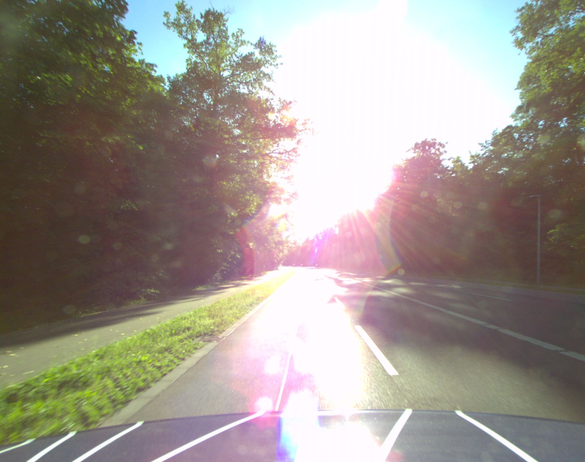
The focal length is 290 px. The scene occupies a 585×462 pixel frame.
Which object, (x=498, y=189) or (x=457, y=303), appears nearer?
(x=457, y=303)

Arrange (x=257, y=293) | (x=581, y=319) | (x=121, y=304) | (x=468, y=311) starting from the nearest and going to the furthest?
(x=581, y=319)
(x=468, y=311)
(x=121, y=304)
(x=257, y=293)

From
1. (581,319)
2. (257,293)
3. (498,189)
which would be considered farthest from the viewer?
(498,189)

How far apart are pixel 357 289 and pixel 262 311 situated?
841cm

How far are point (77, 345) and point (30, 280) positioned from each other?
14.3 feet

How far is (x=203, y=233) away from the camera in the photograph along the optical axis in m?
17.9

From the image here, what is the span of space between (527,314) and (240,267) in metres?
31.0

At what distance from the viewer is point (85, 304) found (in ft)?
31.7

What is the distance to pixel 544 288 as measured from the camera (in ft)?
42.2

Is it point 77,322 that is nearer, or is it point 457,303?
point 77,322

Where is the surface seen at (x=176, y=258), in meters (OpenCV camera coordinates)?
(-7.04, 1.76, 17.99)

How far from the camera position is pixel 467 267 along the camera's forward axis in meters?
27.1

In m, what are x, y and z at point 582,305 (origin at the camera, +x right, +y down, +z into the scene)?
(9.20, 2.35, 8.22)

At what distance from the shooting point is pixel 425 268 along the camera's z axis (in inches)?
1491

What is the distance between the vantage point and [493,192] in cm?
3071

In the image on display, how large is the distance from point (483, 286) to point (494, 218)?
2059cm

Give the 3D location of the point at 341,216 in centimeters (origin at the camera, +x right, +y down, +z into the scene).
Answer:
(1313, -351, 7504)

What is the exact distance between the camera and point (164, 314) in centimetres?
999

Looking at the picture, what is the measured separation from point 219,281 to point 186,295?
780 cm

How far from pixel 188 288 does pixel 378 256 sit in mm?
49179

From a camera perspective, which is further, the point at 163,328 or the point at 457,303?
the point at 457,303

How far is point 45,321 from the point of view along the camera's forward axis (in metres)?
8.32

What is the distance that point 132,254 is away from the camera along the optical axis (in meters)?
12.0
